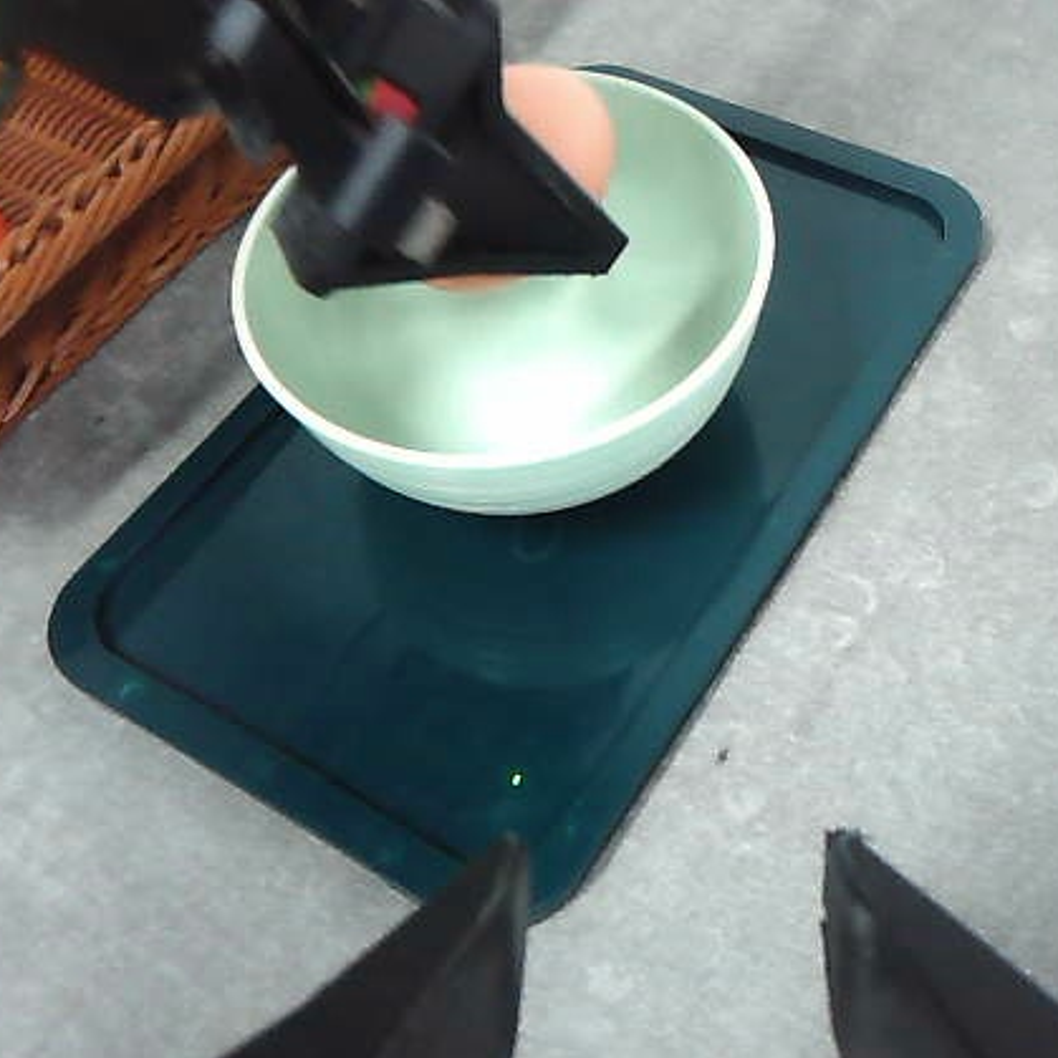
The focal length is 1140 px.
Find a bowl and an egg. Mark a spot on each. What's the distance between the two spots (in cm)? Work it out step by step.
Bowl: pixel (534, 395), depth ~ 32.8 cm
Egg: pixel (551, 99), depth ~ 29.0 cm
Offset in the image plane ~ 6.8 cm
Depth offset = 32.8 - 29.0 = 3.8 cm
Total distance = sqrt(offset in the image plane**2 + depth offset**2) = sqrt(6.8**2 + 3.8**2) = 7.8 cm
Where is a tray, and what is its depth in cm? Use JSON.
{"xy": [427, 680], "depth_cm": 29.2}
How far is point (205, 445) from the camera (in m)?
0.331
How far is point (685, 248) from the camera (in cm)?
31.3
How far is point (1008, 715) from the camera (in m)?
0.283
